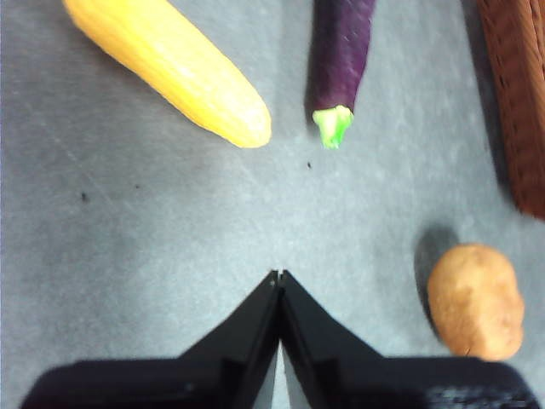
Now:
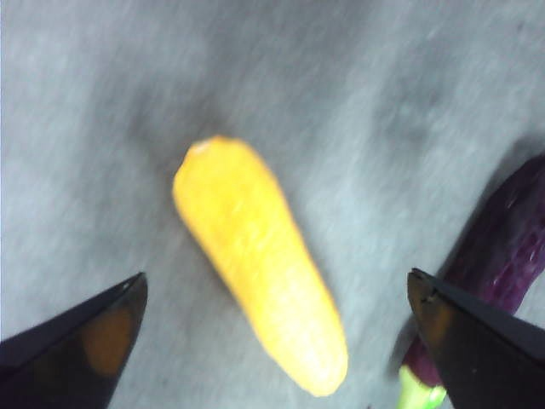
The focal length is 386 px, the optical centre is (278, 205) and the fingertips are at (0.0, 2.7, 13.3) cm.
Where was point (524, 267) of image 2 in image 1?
[358, 4]
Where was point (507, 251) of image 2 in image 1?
out of view
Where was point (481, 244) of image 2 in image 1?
[325, 8]
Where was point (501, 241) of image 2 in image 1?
out of view
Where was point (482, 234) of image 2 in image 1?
[323, 2]
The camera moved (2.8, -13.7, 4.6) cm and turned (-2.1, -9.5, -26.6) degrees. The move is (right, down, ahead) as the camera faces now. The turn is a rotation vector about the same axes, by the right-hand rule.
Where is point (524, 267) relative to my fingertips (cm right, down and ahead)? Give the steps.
Match in image 1: (358, 4)
Lens distortion: small
With the camera's turn undone = (358, 4) rotated by (2.1, 9.5, 26.6) degrees = (522, 49)
Disparity in y = 49 - 267 = -218 px
Pixels from centre = 49 - 205 = -156 px
Depth = (focal length * move down - pixels from centre * move ahead) / disparity = (386 * (-13.7) - (-156) * 4.6) / (-218) = (-5288.2 - (-717.6)) / (-218) = -4570.6 / (-218) = 21.0 cm
Right of the camera ~ 13.2 cm
Down from the camera ~ 3.4 cm
Offset = (right, down, depth) - fingertips = (13.2, 3.4, 21.0) - (0.0, 2.7, 13.3) = (13.2, 0.7, 7.7) cm
Between the fingers? no
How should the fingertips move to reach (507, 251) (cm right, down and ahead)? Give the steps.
Match in image 1: out of view, so can't triangulate
Estimated depth ~ 21.1 cm
Right of the camera = (x - centre x) * depth / focal length = (507 - 278) * 21.1 / 386 = 12.5 cm
Down from the camera = (y - centre y) * depth / focal length = (251 - 205) * 21.1 / 386 = 2.5 cm
Offset = (right, down, depth) - fingertips = (12.5, 2.5, 21.1) - (0.0, 2.7, 13.3) = (12.5, -0.2, 7.8) cm
Between the fingers? no
